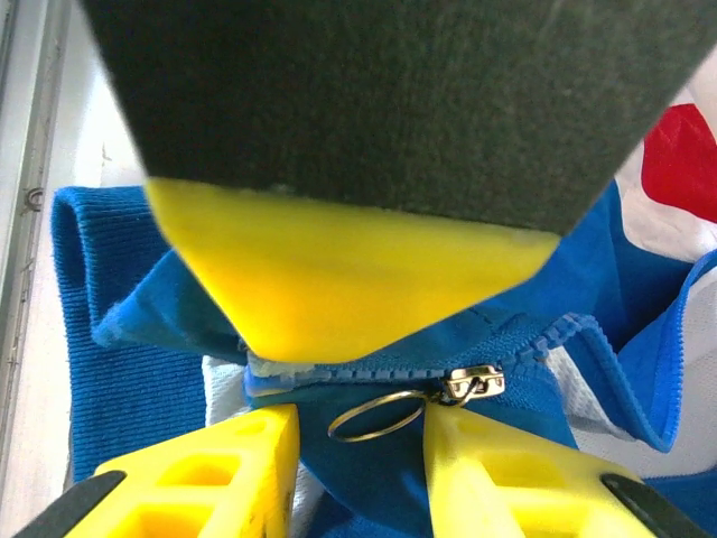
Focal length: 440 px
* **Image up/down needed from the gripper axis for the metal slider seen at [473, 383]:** up
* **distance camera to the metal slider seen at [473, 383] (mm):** 88
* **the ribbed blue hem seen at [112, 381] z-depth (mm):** 145
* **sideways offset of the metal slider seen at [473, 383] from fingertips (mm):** 22 to the right
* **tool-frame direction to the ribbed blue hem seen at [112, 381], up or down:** down
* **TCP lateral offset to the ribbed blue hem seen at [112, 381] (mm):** 83 to the left
